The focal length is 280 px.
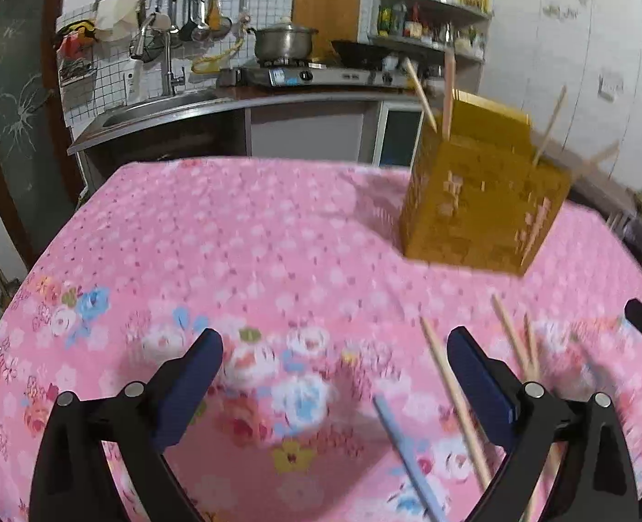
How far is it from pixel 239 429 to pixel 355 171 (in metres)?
0.361

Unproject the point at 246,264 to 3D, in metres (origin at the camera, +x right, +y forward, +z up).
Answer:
(-0.067, 0.252, -0.003)

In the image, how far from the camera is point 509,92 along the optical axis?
1.199 m

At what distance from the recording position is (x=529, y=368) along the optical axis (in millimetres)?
179

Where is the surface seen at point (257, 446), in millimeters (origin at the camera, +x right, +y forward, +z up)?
(-39, 141, -112)

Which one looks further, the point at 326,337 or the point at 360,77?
the point at 360,77

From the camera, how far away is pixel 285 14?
3.444 feet

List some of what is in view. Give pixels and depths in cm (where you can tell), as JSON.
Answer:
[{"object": "pink flowered tablecloth", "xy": [241, 236], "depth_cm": 28.1}, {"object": "light blue chopstick", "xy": [406, 461], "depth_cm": 13.8}, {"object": "sink", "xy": [159, 108]}, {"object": "yellow utensil holder", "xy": [480, 208], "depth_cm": 22.4}]

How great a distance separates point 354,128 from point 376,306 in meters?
1.136

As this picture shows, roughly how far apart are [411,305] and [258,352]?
0.427 feet

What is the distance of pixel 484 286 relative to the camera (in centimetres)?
25.2

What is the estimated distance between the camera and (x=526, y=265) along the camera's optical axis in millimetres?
256

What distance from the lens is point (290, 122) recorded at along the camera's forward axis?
98.7 centimetres

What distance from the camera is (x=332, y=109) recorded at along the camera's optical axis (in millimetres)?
1042

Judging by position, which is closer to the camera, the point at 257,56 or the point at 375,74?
the point at 257,56

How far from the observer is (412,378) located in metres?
0.183

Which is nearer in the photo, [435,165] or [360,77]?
[435,165]

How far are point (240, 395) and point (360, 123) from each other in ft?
4.078
